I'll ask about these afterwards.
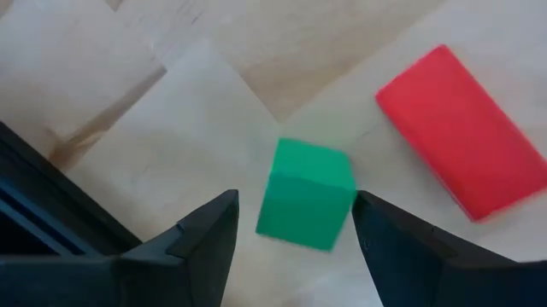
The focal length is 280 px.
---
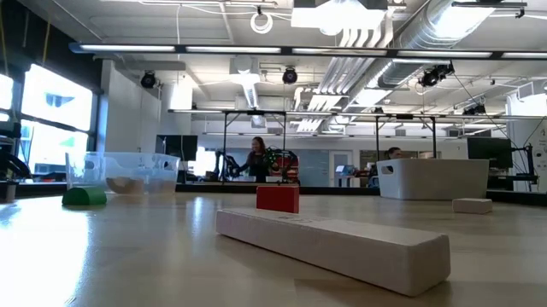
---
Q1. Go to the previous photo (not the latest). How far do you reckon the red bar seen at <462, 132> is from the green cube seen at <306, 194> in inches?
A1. approx. 2 inches

